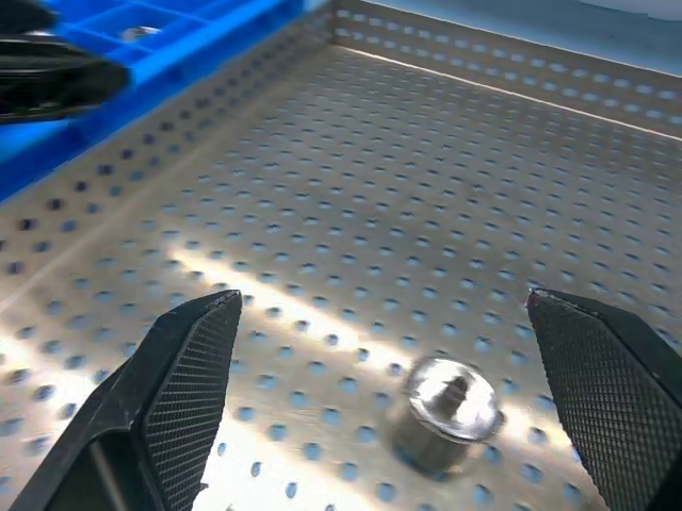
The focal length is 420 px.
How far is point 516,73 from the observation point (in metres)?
0.403

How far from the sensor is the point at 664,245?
0.292 m

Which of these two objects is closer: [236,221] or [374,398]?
[374,398]

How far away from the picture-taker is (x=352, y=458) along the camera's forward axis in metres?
0.190

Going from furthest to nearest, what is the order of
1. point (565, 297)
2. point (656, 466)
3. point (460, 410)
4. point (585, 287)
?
point (585, 287) > point (460, 410) > point (565, 297) > point (656, 466)

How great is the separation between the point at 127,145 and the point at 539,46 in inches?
14.33

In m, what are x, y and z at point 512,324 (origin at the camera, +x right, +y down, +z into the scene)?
(0.103, 0.041, 0.243)

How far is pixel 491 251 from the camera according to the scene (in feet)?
0.914

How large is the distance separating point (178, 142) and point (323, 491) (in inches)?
10.35

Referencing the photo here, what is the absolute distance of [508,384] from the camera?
0.219 meters

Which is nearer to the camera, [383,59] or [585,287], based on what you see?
[585,287]

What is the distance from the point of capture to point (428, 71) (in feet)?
1.426

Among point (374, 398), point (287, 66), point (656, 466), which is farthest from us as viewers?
point (287, 66)

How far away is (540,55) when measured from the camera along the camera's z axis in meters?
0.386

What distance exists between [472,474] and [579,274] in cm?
15.3

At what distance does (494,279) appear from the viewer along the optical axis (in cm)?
26.3

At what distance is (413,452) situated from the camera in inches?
7.48

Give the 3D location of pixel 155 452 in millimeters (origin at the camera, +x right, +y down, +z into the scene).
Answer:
(-26, 29, 60)

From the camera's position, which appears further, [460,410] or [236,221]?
[236,221]

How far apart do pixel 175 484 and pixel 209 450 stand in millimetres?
14

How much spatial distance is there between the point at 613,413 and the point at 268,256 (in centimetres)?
21.6

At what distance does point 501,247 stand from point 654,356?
22.4 centimetres

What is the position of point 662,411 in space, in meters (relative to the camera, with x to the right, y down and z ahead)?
(0.048, 0.023, 0.061)
